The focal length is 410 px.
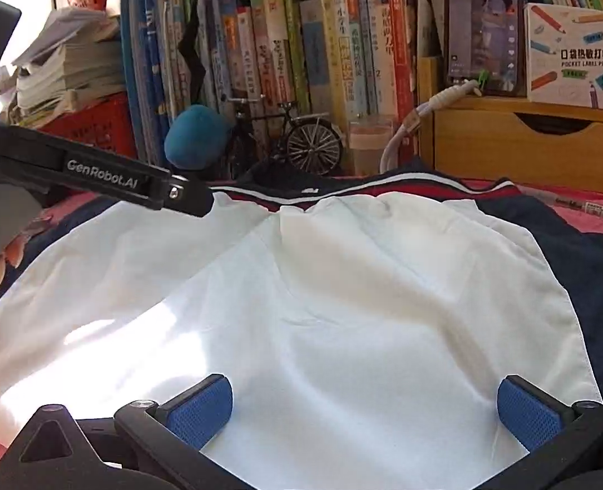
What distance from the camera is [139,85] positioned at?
476mm

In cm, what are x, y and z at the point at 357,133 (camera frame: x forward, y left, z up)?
(40.9, -5.4, 11.3)

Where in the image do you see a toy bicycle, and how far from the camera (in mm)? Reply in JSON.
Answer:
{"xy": [289, 142], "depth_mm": 461}

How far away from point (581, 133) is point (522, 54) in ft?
0.322

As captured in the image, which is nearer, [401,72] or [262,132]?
[401,72]

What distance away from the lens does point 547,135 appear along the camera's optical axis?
1.058ft

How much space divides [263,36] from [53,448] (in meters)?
0.463

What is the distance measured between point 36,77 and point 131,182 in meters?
0.517

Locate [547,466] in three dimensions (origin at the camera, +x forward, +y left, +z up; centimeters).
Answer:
(5.5, -4.1, -3.8)

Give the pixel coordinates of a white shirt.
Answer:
(335, 320)

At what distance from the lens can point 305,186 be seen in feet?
1.265

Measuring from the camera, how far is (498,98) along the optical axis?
1.109ft

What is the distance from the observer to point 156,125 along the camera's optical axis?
499 millimetres

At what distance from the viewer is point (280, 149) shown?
0.470m

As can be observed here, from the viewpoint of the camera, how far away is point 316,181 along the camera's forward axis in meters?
0.389

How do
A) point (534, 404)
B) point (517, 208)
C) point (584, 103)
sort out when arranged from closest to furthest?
point (534, 404) → point (517, 208) → point (584, 103)

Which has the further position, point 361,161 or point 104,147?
point 104,147

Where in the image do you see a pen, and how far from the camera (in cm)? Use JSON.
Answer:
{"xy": [596, 211], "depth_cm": 29.1}

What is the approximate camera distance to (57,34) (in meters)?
0.455

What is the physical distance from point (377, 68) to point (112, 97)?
1.096 ft
